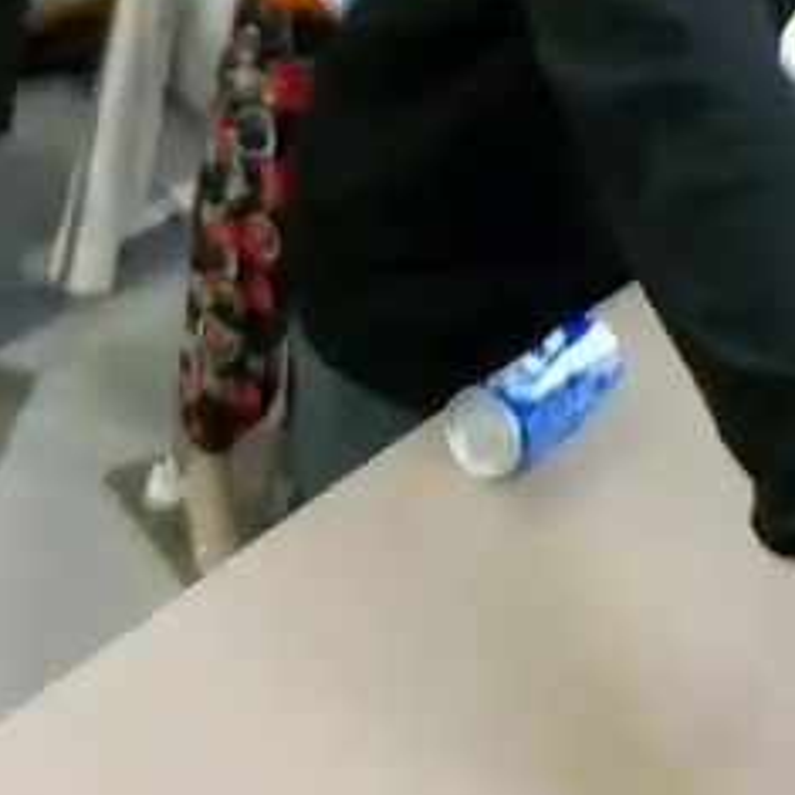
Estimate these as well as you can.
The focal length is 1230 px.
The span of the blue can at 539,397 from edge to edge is 5.7cm.
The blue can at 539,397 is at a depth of 68.9cm.
